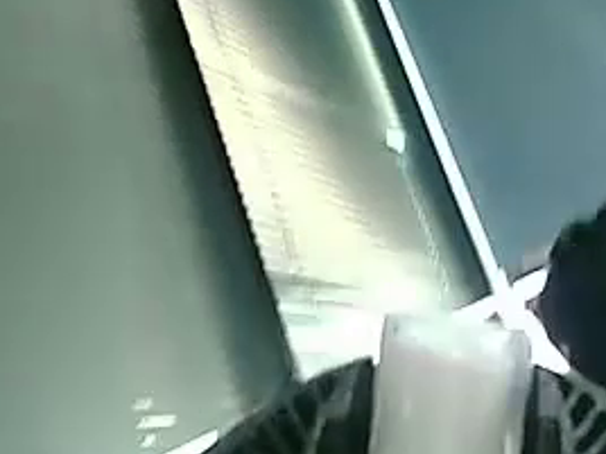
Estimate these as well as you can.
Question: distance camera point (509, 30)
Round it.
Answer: 2.2 metres.

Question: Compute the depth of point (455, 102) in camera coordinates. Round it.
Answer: 2.3 metres.

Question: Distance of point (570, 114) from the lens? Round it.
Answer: 2.1 metres.

